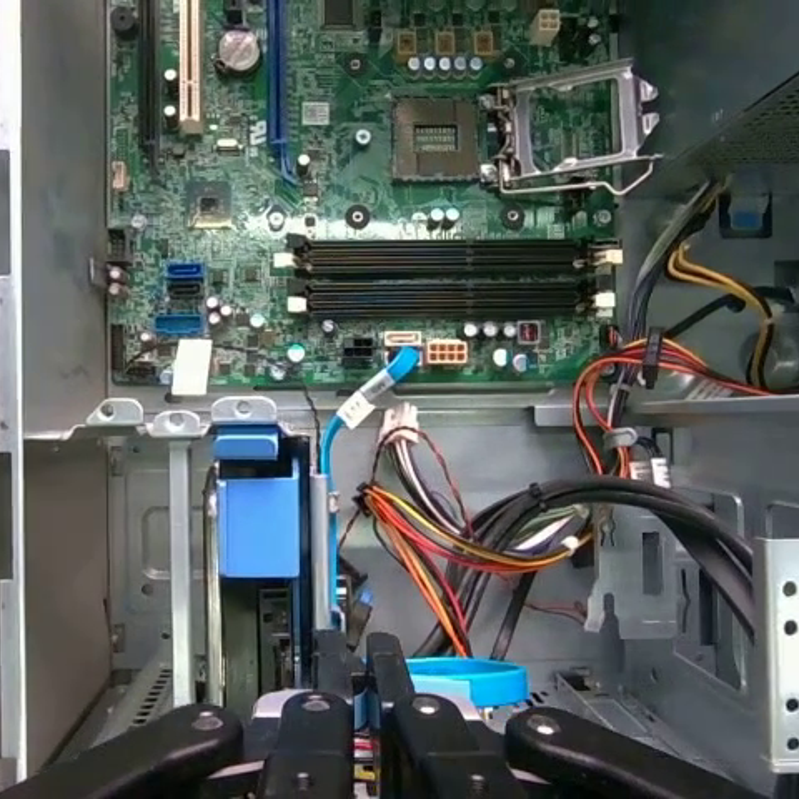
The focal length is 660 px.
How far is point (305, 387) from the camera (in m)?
0.320
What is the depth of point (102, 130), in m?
0.315
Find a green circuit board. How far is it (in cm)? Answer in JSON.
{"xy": [208, 198], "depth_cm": 31.7}
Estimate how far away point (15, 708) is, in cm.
16.4
